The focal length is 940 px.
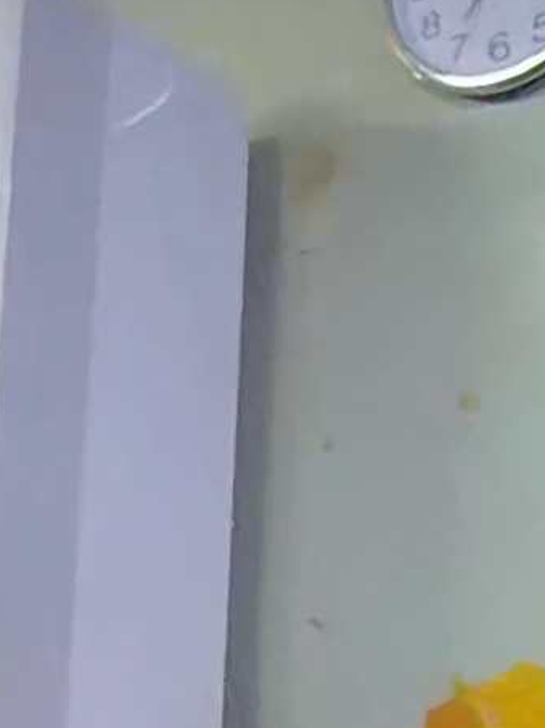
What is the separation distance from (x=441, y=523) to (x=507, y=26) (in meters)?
0.55

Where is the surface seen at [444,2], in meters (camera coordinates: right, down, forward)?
(0.182, -0.381, 0.964)

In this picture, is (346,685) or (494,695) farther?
(346,685)

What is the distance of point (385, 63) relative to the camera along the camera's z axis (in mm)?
1109

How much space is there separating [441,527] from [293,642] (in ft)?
0.71

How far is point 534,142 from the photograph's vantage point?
3.182 ft

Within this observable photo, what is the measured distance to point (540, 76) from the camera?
0.92 meters

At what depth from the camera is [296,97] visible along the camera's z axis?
1203mm

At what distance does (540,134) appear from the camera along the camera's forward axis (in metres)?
0.96

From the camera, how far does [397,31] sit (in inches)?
40.87

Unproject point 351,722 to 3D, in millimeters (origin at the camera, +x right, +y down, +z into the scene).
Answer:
(87, 391, 1057)

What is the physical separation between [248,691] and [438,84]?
2.384 feet

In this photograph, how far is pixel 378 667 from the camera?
1.06 meters

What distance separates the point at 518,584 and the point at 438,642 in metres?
0.11

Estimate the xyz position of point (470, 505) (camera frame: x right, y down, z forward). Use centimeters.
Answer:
(22.6, 16.0, 108.2)

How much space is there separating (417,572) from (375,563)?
5.3cm

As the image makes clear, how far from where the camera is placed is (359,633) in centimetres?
109.0

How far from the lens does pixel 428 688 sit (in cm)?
102.4

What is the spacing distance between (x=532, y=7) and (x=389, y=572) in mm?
638
